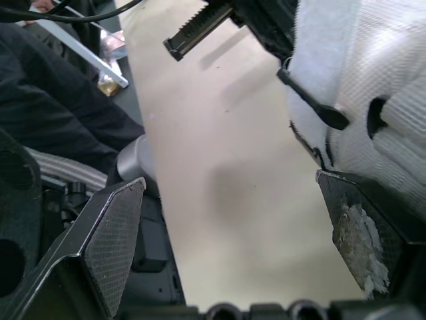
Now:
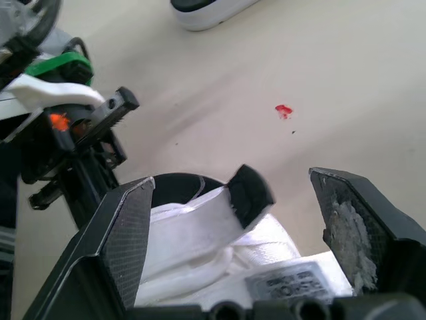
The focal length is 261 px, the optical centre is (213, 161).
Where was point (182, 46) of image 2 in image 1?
out of view
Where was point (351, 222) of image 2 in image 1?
on the gripper
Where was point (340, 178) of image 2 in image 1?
on the gripper
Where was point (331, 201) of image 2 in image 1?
on the gripper
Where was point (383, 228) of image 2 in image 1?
on the gripper
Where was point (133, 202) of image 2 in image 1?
on the gripper
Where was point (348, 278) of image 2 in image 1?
on the gripper
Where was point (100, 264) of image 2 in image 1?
on the gripper
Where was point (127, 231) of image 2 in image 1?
on the gripper
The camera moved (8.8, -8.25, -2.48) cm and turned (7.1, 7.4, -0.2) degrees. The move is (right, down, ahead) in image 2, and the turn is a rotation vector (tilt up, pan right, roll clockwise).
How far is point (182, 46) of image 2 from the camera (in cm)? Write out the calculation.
Same point in image 1: out of view, so can't triangulate
Estimated depth: about 27.3 cm
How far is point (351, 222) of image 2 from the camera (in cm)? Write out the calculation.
Same point in image 1: it moves with the camera, so can't triangulate
Estimated depth: about 7.4 cm
